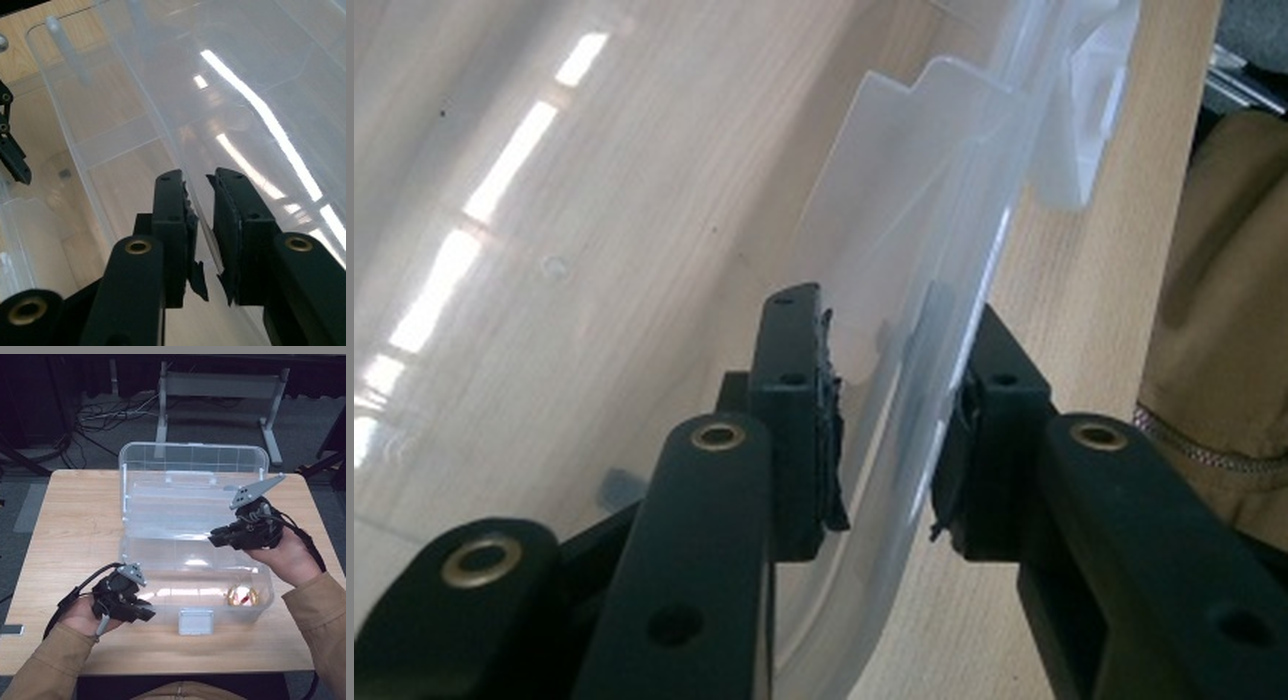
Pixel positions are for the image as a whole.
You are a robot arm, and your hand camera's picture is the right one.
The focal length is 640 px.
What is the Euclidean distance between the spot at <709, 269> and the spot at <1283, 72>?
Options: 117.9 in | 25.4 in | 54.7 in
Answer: 54.7 in
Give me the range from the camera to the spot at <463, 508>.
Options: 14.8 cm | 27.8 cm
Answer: 14.8 cm
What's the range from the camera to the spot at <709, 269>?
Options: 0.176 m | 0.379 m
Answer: 0.176 m
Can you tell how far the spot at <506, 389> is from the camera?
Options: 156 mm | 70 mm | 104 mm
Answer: 156 mm
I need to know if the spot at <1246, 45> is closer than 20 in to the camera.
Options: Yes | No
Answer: No
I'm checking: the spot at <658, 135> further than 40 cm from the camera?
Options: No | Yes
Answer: No
